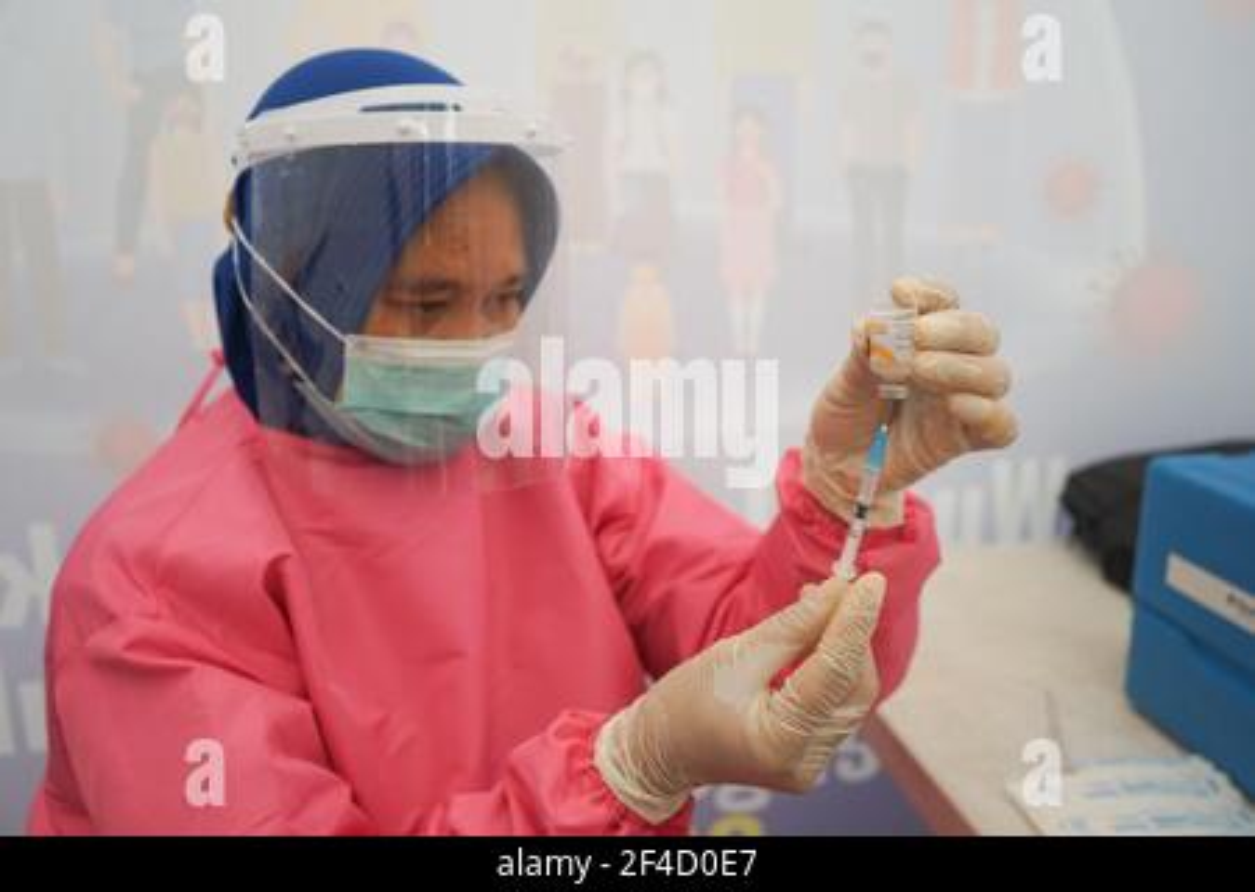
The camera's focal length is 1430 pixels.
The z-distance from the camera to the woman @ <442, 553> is 0.866 m.
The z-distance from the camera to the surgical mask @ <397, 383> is 0.813 m.
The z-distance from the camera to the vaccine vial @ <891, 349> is 0.719 m.
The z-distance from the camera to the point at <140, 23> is 0.914 m.
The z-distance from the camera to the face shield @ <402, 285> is 0.797 m.
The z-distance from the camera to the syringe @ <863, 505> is 0.784 m.
